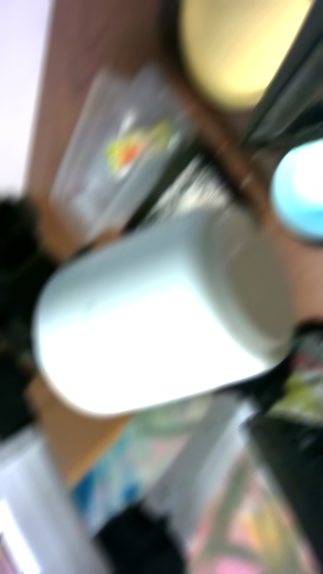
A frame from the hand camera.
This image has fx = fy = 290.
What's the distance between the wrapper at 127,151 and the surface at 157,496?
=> 53cm
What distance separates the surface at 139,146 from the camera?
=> 51cm
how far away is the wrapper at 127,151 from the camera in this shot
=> 52cm
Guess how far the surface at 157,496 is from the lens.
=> 35cm
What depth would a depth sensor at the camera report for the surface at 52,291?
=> 14cm
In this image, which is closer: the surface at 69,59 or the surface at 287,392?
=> the surface at 287,392
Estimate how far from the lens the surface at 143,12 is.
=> 42cm
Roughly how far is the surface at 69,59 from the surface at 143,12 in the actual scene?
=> 20cm
